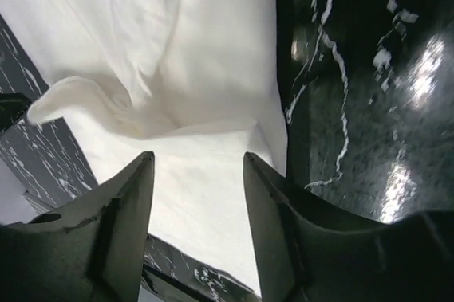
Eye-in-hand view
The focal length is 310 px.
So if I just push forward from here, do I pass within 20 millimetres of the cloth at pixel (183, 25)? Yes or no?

no

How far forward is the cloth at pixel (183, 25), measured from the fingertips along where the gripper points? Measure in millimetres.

~53 millimetres

